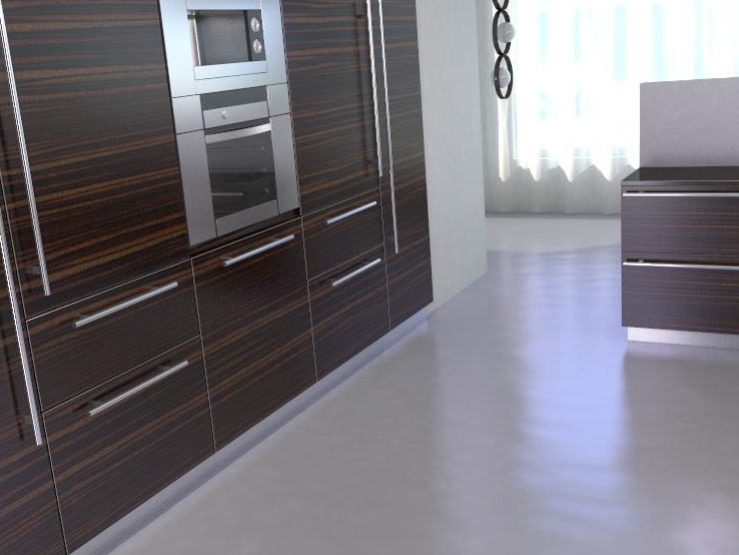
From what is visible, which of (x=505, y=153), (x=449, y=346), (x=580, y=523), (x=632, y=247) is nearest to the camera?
(x=580, y=523)

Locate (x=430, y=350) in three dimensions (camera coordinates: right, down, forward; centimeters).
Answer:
(33, 39, 483)

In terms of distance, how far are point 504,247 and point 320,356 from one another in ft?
10.5

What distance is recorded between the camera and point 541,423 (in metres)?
3.82

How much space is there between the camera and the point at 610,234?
23.7ft

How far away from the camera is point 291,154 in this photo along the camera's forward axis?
3.90 meters

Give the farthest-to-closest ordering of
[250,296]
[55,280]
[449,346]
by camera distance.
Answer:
[449,346]
[250,296]
[55,280]

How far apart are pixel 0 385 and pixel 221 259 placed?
112cm

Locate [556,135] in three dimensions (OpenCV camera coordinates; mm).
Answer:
(1676, -1275, 8082)

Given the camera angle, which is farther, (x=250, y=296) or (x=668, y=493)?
(x=250, y=296)

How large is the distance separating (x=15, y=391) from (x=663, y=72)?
639cm

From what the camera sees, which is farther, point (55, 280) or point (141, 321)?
point (141, 321)

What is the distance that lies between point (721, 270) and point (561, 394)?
105 cm

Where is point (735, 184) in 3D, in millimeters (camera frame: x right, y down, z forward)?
(1722, -436, 4275)

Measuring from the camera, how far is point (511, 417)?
390 centimetres

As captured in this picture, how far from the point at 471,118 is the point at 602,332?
1.81 metres

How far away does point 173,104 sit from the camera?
3179 millimetres

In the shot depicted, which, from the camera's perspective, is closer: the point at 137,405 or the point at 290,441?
the point at 137,405

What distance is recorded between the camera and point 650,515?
3.04 m

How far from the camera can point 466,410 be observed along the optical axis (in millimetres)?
4003

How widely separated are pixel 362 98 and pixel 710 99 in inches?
70.9

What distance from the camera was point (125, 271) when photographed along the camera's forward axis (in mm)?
2997

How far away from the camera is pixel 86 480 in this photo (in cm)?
288
